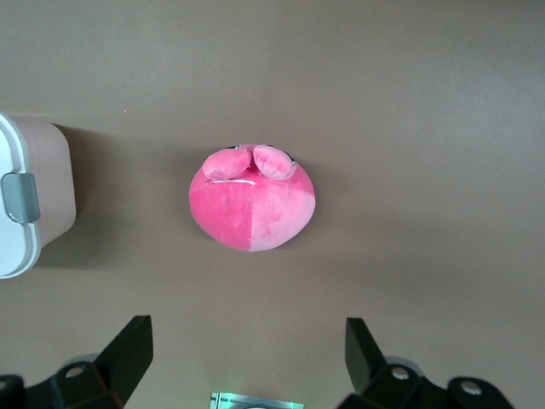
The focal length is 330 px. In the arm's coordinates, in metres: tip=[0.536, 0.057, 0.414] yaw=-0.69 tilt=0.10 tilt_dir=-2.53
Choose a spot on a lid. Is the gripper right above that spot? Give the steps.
Lid: at (20, 208)
Going straight down, the gripper lands at: (269, 205)
Error right in the image ≈ -0.318 m
Error up in the image ≈ 0.006 m
Image right, in the arm's axes = (cos(yaw), sin(yaw)) = (cos(-0.69), sin(-0.69)) = (0.771, -0.637)
Image up, in the arm's axes = (-sin(yaw), cos(yaw)) = (0.637, 0.771)
Move = error right × image right + error up × image up = -0.318 × (0.771, -0.637) + 0.006 × (0.637, 0.771) = (-0.241, 0.207) m
Goal = tip + move = (0.536, 0.057) + (-0.241, 0.207) = (0.295, 0.264) m
Length of the move = √((-0.241)² + 0.207²) = 0.318 m
Lined up (within 0.02 m)? 0.318 ≥ 0.02, so no
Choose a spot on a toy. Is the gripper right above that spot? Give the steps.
Toy: at (252, 200)
Going straight down, the gripper lands at: (269, 205)
Error right in the image ≈ -0.022 m
Error up in the image ≈ 0.008 m
Image right, in the arm's axes = (cos(yaw), sin(yaw)) = (cos(-0.69), sin(-0.69)) = (0.771, -0.637)
Image up, in the arm's axes = (-sin(yaw), cos(yaw)) = (0.637, 0.771)
Move = error right × image right + error up × image up = -0.022 × (0.771, -0.637) + 0.008 × (0.637, 0.771) = (-0.012, 0.020) m
Goal = tip + move = (0.536, 0.057) + (-0.012, 0.020) = (0.524, 0.077) m
Length of the move = √((-0.012)² + 0.020²) = 0.023 m
Lined up (within 0.02 m)? 0.023 ≥ 0.02, so no
